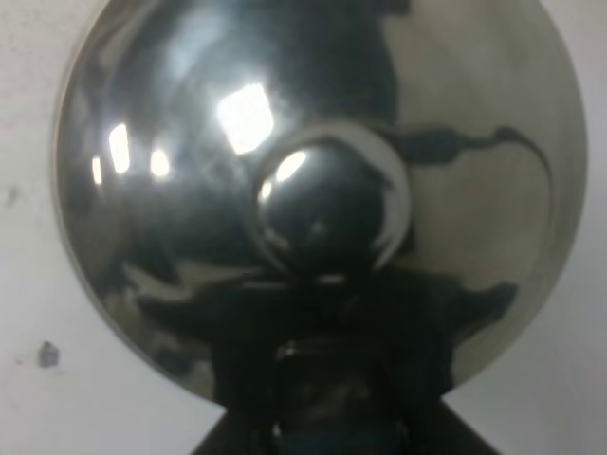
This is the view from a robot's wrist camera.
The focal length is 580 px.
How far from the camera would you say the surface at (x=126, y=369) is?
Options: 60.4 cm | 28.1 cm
28.1 cm
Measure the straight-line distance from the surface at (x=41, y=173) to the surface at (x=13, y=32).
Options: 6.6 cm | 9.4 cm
6.6 cm
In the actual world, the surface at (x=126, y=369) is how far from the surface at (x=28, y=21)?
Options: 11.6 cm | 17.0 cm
17.0 cm
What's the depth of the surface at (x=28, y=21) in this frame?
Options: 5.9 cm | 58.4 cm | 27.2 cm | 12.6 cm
27.2 cm
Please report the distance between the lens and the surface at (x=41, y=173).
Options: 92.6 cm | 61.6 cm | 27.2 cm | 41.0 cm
27.2 cm
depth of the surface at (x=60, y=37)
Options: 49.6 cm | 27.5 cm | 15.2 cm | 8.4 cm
27.5 cm
